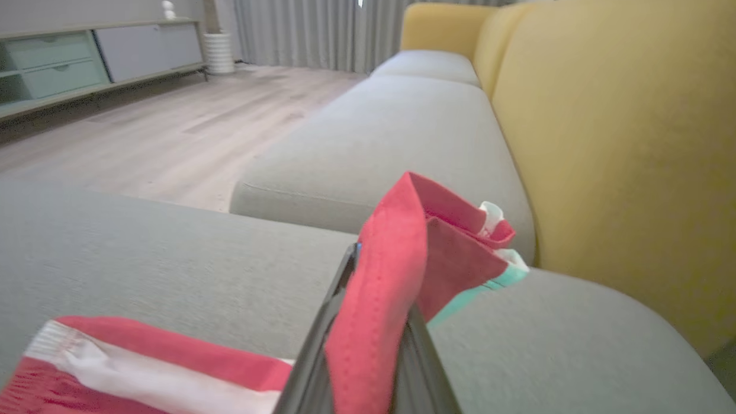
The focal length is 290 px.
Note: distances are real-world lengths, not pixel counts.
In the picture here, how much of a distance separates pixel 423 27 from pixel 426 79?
1.379 m

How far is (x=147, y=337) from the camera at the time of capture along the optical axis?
15.8 centimetres

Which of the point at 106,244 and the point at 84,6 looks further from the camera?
the point at 84,6

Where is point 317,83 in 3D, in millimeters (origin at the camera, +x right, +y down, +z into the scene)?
(-477, -1162, 2842)

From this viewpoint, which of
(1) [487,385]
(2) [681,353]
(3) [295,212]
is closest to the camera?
(1) [487,385]

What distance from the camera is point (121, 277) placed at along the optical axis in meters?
0.266

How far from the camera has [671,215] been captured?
0.332 m

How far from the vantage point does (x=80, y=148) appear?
4.762ft

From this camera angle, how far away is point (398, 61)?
1.779m

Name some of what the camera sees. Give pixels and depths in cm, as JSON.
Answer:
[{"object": "low cabinet", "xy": [76, 57], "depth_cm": 168.9}]

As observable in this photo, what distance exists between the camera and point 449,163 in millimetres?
581

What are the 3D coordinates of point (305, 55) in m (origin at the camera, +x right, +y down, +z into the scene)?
(-0.719, -1.726, 3.451)

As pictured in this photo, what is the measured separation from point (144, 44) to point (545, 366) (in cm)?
284.4

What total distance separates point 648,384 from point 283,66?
3.980 metres

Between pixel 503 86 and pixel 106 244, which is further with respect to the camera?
pixel 503 86

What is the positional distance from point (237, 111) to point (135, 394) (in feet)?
7.162

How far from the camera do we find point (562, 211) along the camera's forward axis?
1.490 feet

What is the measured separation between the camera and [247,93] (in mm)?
2425
